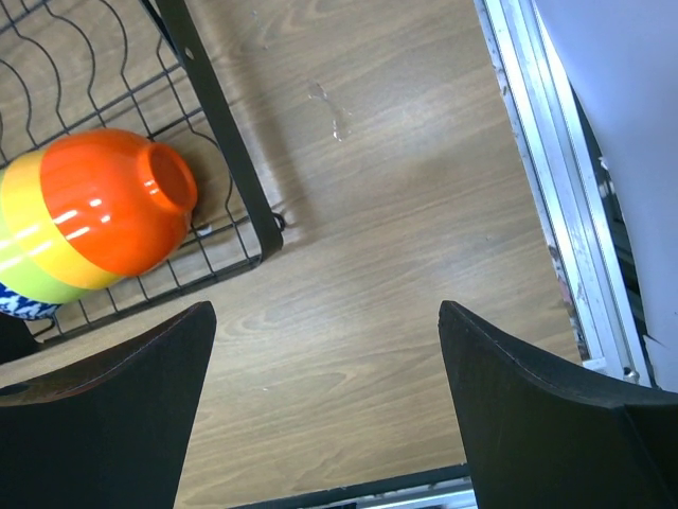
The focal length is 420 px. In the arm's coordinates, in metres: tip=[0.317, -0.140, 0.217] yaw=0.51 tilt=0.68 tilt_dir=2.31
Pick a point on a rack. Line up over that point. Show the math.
Rack: pixel (88, 64)
Spot straight below the gripper: (379, 228)
Offset right in the image ≈ -0.250 m
Offset up in the image ≈ 0.141 m
Image right, in the arm's axes = (cos(yaw), sin(yaw)) = (cos(0.51), sin(0.51)) = (0.873, 0.488)
Image up, in the arm's axes = (-sin(yaw), cos(yaw)) = (-0.488, 0.873)
Move = offset right × image right + offset up × image up = -0.250 × (0.873, 0.488) + 0.141 × (-0.488, 0.873) = (-0.287, 0.001) m
New position = tip + move = (0.317, -0.140) + (-0.287, 0.001) = (0.030, -0.139) m
Length of the move = √((-0.287)² + 0.001²) = 0.287 m
Lined up before the move (within 0.02 m)? 0.287 ≥ 0.02, so no
